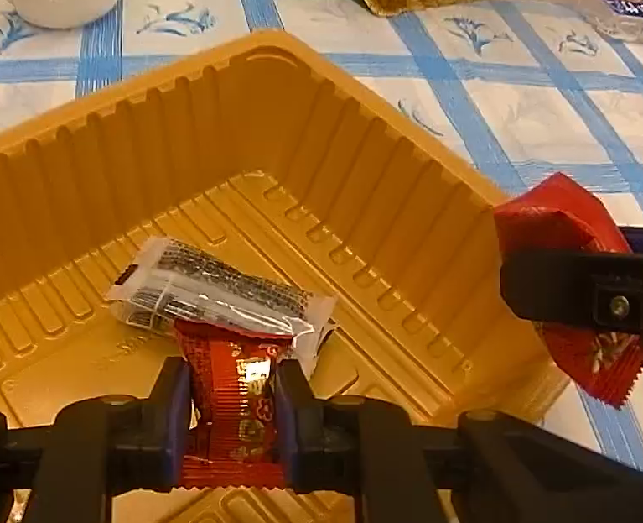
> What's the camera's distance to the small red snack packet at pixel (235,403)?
Approximately 14.2cm.
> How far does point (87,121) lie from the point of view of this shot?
Point (87,121) sits about 24.2cm away.
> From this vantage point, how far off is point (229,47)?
About 28.6cm from the camera.
